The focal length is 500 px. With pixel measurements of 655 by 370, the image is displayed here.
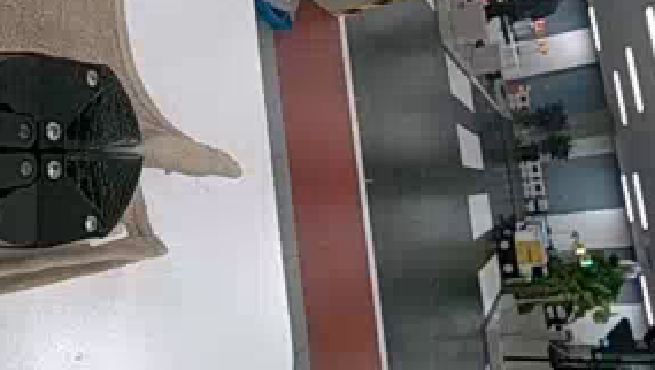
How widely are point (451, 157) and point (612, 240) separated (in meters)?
9.715

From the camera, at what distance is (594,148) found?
43.892 feet

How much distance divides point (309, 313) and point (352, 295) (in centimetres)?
52.8

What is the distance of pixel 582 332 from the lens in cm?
962.4

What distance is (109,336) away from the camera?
10.95 inches

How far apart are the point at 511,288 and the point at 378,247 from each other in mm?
5646

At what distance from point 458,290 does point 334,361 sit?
300.2 centimetres

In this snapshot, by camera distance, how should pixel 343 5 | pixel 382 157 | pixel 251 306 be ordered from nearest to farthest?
pixel 251 306
pixel 343 5
pixel 382 157

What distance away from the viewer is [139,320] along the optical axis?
0.300 metres

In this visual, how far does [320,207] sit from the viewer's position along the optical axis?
259.8 cm

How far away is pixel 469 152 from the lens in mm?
7248

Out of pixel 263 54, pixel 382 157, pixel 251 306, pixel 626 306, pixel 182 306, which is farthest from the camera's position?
pixel 626 306

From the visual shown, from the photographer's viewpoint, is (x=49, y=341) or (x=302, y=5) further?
(x=302, y=5)

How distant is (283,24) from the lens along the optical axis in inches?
84.78

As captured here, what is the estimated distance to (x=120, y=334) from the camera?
286 millimetres

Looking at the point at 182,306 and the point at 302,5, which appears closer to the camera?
the point at 182,306

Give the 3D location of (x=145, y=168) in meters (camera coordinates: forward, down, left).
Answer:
(0.319, -0.011, 0.118)

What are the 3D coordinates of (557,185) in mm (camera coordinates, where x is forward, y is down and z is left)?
(13888, -20, -6273)

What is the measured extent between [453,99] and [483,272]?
2329 mm

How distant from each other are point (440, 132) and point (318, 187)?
129.71 inches

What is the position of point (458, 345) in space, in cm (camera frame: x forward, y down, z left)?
(484.4, 150.1, -122.3)

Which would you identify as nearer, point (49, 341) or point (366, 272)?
point (49, 341)

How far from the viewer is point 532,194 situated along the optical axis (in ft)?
46.095
